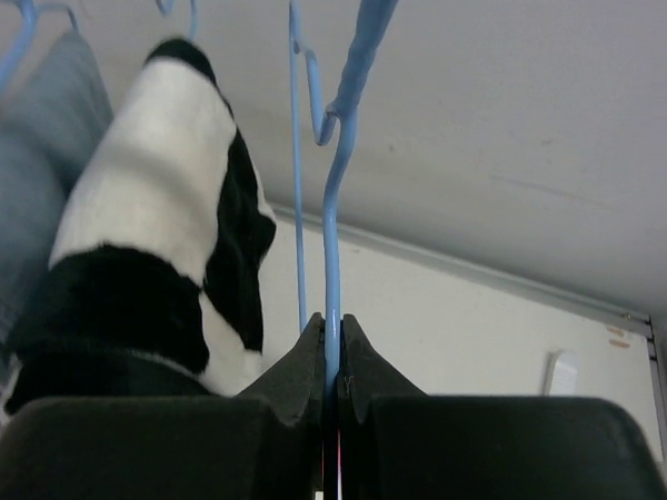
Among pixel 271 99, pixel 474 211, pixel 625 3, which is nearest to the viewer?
pixel 625 3

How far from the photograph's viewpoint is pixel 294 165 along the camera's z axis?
2.009 feet

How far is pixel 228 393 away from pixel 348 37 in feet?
1.224

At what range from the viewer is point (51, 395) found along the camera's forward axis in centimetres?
18.6

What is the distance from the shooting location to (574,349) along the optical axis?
23.75 inches

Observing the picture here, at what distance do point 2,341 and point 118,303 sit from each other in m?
0.064

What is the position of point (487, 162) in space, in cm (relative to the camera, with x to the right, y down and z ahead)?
(19.2, -10.9, 54.3)

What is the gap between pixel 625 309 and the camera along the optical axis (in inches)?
26.58

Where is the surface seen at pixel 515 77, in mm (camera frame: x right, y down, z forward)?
(188, -179, 450)

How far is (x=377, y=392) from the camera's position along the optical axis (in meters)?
0.081

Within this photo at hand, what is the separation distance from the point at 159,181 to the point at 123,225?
1.39 inches

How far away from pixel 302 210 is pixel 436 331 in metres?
0.274

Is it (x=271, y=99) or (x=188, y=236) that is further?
(x=271, y=99)

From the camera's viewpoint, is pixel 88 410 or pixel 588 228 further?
pixel 588 228

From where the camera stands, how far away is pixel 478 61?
0.447m

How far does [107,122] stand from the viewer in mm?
356

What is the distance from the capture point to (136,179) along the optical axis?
0.796 ft

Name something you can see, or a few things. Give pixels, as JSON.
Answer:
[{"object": "light-blue wire hanger", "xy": [332, 208]}]
